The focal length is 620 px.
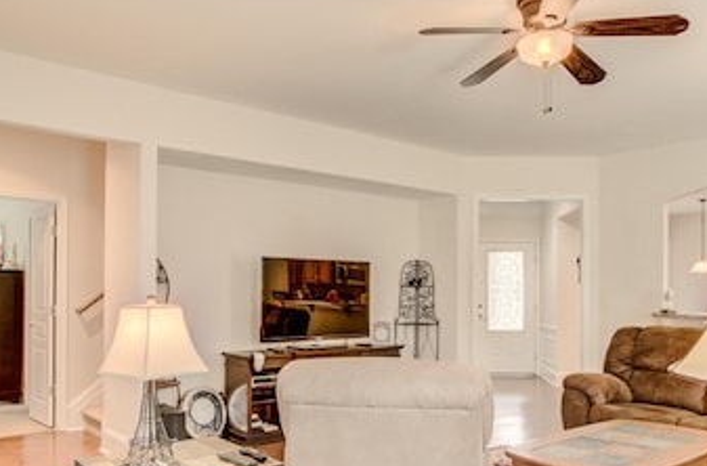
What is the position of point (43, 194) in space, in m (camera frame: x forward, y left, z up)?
(5.51, 2.64, 0.31)

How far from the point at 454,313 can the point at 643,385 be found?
2.15 meters

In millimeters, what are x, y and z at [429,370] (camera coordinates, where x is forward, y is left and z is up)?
(1899, -237, -432)

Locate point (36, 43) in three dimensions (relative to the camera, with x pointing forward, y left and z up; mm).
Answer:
(3734, 1781, 1052)

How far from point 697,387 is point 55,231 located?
5.35 meters

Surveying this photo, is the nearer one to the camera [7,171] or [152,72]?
[152,72]

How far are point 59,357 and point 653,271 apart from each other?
5.44m

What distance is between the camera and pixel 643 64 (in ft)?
12.4

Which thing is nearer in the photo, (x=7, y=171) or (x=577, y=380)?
(x=577, y=380)

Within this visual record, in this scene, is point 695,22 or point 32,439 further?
point 32,439

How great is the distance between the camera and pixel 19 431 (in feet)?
17.8

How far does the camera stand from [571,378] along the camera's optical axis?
4.30m

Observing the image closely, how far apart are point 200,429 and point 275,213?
319 centimetres

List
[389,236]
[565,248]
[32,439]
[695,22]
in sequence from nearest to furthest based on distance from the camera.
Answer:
1. [695,22]
2. [32,439]
3. [389,236]
4. [565,248]

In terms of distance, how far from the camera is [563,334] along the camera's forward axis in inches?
323

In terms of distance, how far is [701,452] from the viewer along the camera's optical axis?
9.31 feet

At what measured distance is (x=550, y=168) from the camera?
6.21 metres

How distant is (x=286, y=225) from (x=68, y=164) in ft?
6.45

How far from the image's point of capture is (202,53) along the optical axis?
12.4 feet

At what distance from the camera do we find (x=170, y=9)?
10.6 ft

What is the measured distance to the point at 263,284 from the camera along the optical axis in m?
5.49

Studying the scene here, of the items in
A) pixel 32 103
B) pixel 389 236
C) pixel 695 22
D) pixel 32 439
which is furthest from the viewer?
pixel 389 236

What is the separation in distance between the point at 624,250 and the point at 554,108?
2000mm
